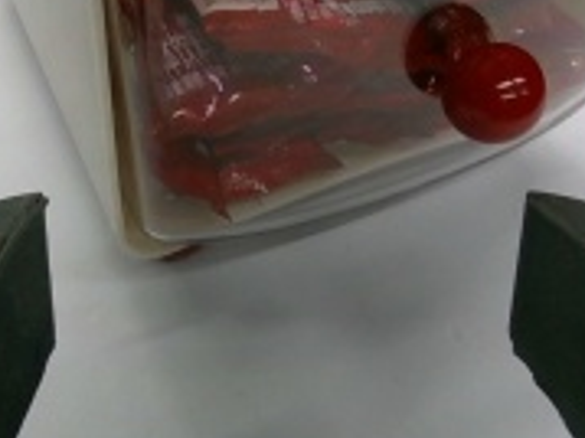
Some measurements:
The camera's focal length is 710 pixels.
Work out which of point x=240, y=1 and point x=367, y=276 is closer to the camera. Answer: Point x=240, y=1.
Tell me the distance from the viewpoint to the red ball handle at x=491, y=93. A rough figure will do. Answer: About 12 centimeters.
Next, the distance between point x=96, y=89 and the red ball handle at x=491, y=93. A rough figure will do. Answer: About 7 centimeters.
Which is closest to the camera between point x=96, y=89 and point x=455, y=315? Answer: Point x=96, y=89.
